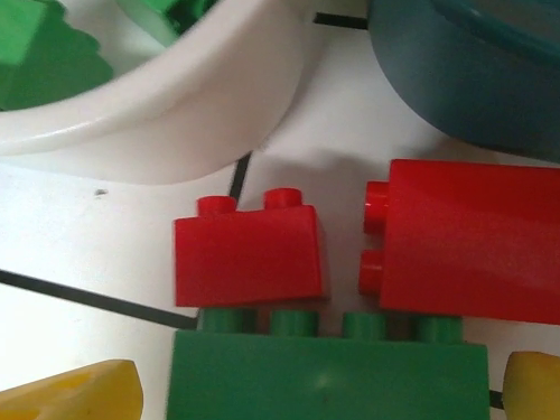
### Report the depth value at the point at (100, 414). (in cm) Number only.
7.9

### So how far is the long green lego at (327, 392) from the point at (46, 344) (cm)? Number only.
8.9

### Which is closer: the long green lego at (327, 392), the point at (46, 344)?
long green lego at (327, 392)

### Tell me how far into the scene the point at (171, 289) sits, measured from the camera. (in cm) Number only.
12.8

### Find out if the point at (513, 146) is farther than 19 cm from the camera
nope

